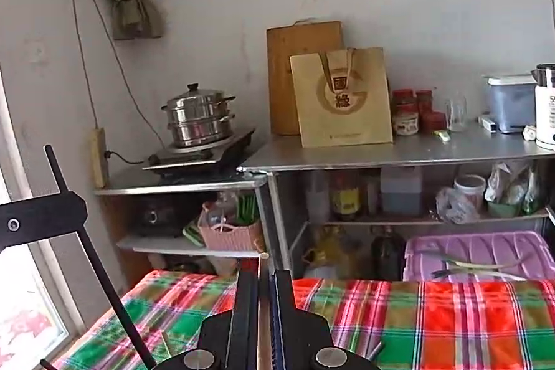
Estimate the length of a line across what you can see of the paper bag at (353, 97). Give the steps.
Physical size ≈ 30.5 cm
Edge pixels: (296, 104), (388, 93)
Size in the image = √((388 - 296)² + (104 - 93)²) = 93 px
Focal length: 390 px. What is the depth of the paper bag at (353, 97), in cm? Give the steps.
Depth = focal length × physical size / size in the image = 390 × 30.5 / 93 = 127.9 cm
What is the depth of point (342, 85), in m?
1.191
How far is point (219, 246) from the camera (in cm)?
133.5
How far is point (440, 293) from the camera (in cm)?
48.5
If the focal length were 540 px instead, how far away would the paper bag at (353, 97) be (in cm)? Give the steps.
Depth = focal length × physical size / size in the image = 540 × 30.5 / 93 = 177.1 cm
